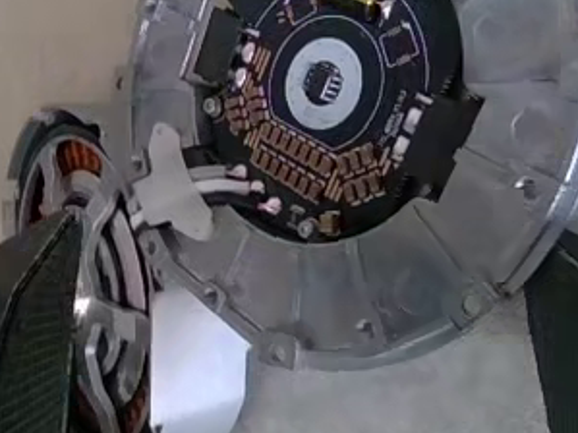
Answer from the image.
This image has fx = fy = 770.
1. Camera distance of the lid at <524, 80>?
It's about 9.4 cm away.
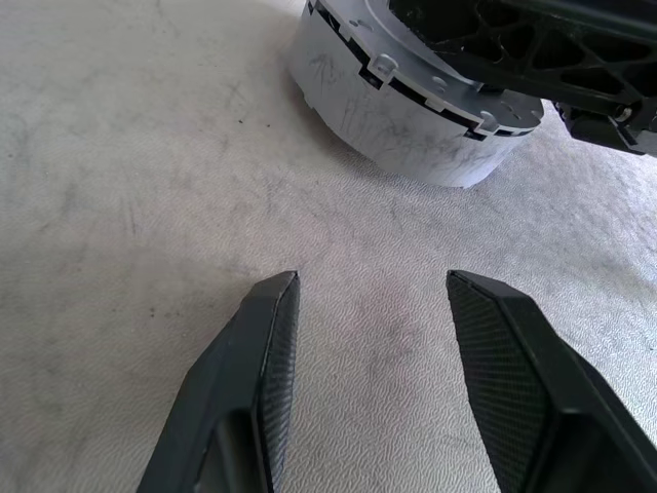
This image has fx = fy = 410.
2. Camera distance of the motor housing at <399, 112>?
It's about 12.1 cm away.
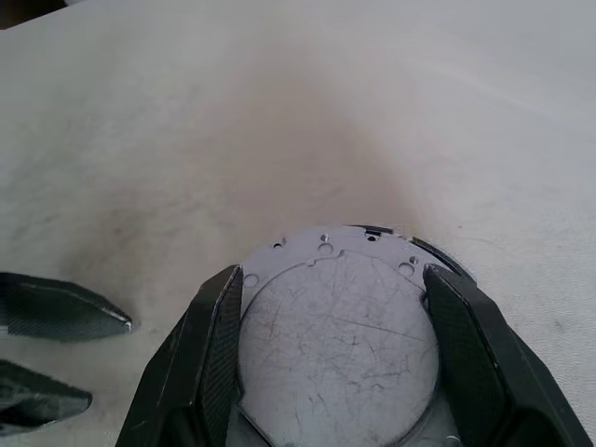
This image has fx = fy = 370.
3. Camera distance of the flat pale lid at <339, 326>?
It's about 9.3 cm away.
